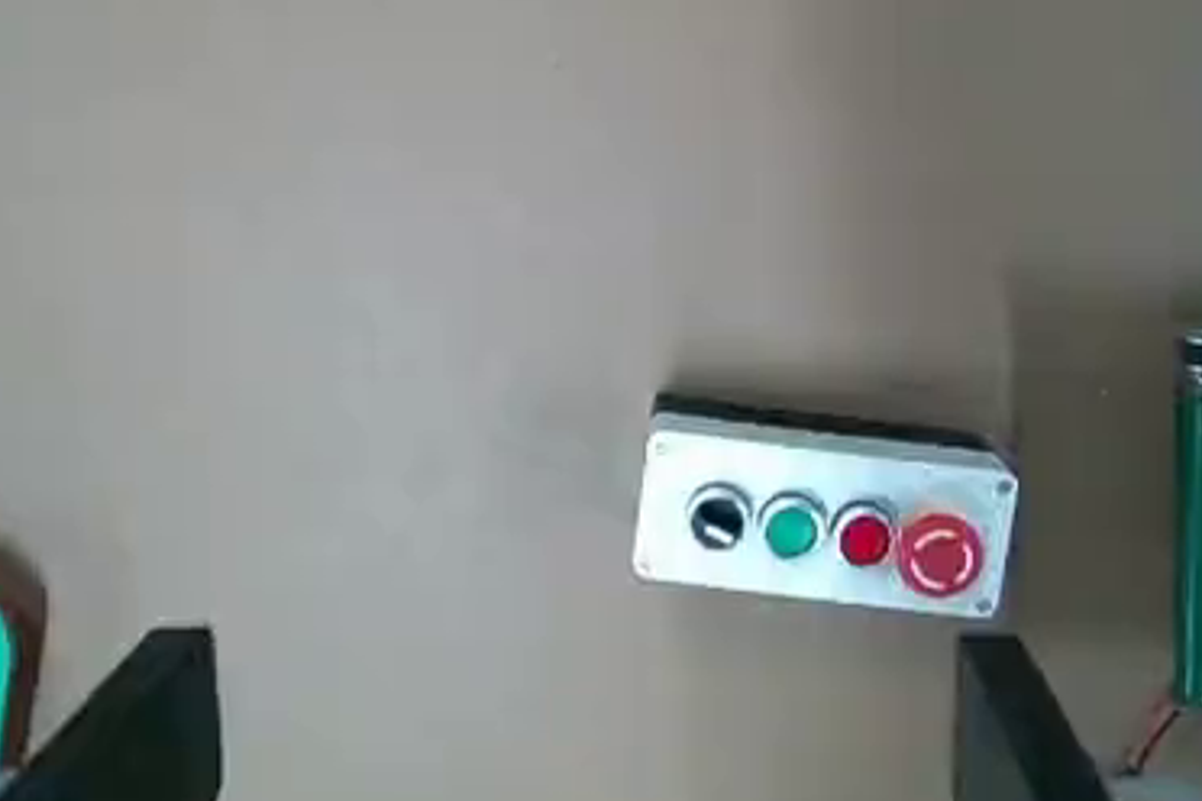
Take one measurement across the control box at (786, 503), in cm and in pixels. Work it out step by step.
Physical size ≈ 16.9 cm
Edge pixels: (645, 485), (1010, 533)
Size in the image = √((1010 - 645)² + (533 - 485)²) = 368 px
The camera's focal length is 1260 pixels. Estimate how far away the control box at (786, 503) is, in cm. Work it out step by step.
Depth = focal length × physical size / size in the image = 1260 × 16.9 / 368 = 57.9 cm
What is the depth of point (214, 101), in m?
0.619
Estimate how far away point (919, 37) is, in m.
0.612
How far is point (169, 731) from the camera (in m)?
0.128
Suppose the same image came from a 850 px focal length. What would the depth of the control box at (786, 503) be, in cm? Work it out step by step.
Depth = focal length × physical size / size in the image = 850 × 16.9 / 368 = 39.0 cm
